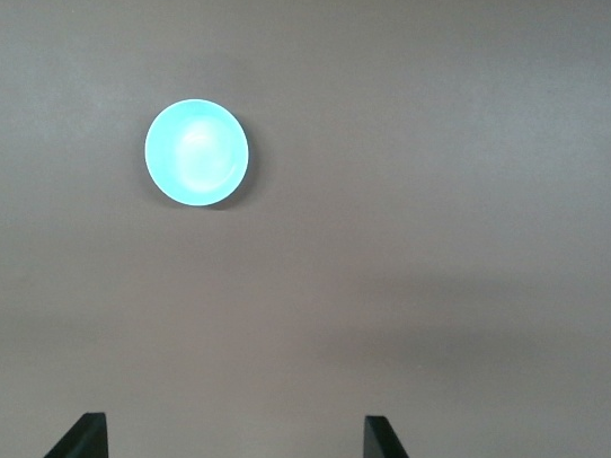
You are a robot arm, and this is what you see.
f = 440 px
What's the straight-line gap from fingertip to the blue bowl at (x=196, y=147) (metres)? ~0.438m
